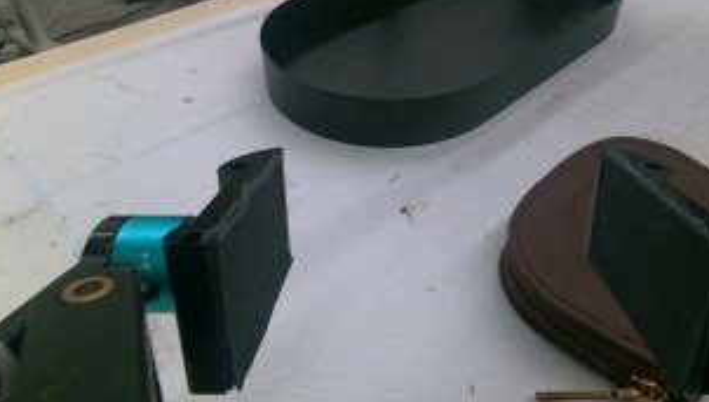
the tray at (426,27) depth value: 36.7 centimetres
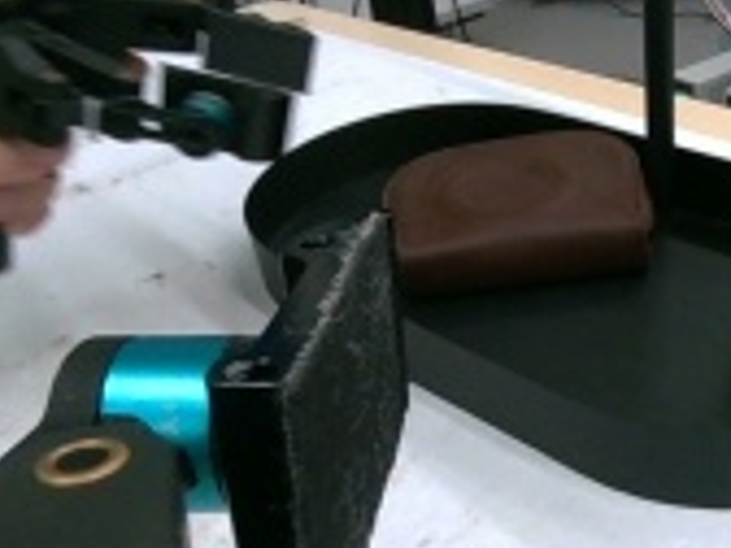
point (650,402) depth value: 30.0 centimetres
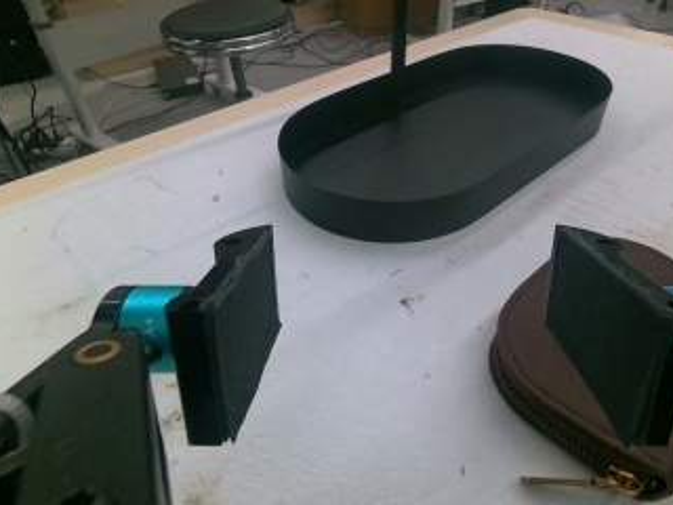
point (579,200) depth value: 28.7 centimetres
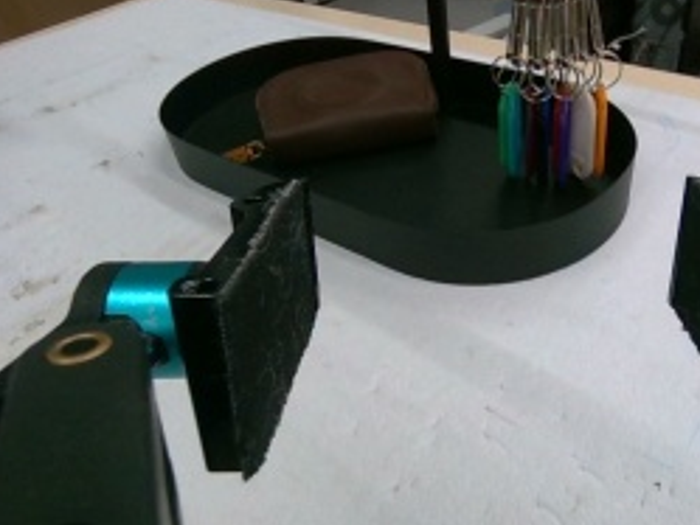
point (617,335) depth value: 22.9 centimetres
